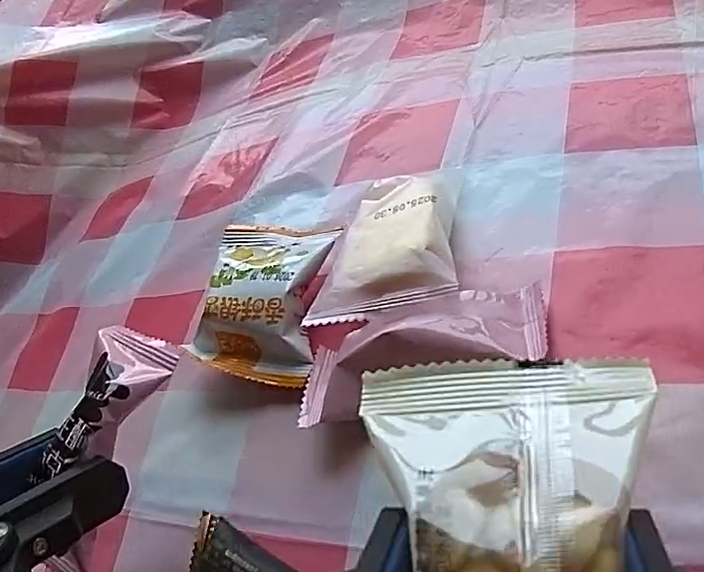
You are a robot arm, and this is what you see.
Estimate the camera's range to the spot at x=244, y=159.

35.9 cm

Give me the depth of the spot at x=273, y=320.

22.6 cm

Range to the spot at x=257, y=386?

24.1 cm

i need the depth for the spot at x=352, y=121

32.9 cm

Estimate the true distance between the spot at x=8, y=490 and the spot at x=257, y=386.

10.8 cm

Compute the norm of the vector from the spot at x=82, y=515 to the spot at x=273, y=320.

10.0 cm

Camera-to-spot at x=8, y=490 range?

16.8 cm

